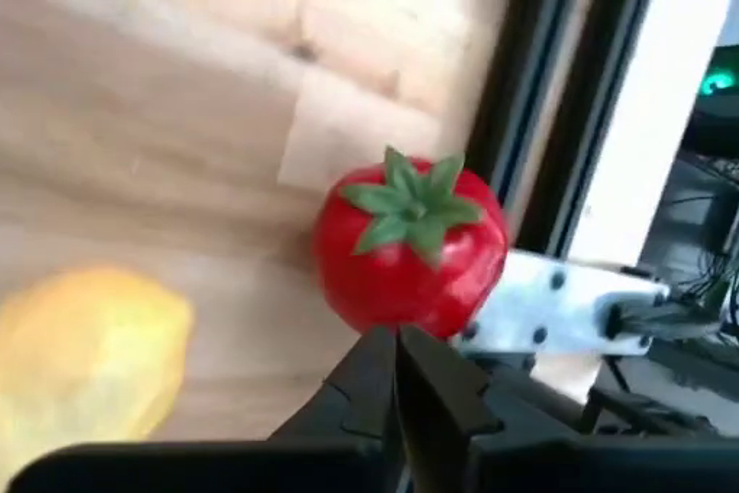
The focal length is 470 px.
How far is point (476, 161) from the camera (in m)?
0.219
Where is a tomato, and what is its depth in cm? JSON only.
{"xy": [410, 239], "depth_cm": 15.2}
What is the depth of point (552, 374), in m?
0.308
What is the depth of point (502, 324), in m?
0.231
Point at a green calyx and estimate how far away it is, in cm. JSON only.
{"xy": [413, 205], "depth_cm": 15.5}
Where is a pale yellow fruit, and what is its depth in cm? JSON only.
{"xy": [55, 376], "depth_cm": 11.0}
